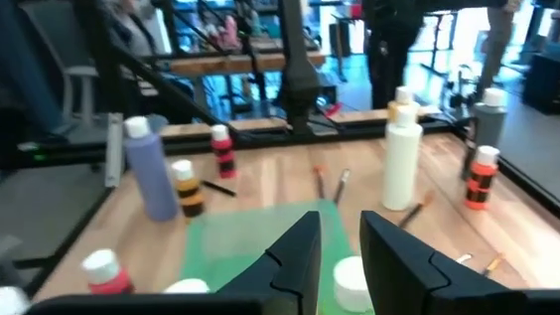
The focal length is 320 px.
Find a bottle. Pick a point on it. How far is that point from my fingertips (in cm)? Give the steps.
Where the fingertips would meet: pixel (347, 226), depth ≈ 10.9 cm
Bottle: pixel (144, 146), depth ≈ 45.0 cm
Ahead = object depth − fingertip depth = 45.0 − 10.9 = 34.1 cm
Right of the fingertips ≈ -25.0 cm
Down from the fingertips ≈ -5.4 cm
Total distance = √(ahead² + right² + down²) = √(34.1² + (-25.0)² + (-5.4)²) = 42.6 cm
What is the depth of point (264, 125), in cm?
84.2
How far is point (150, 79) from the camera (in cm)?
62.6
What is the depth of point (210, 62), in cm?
159.2
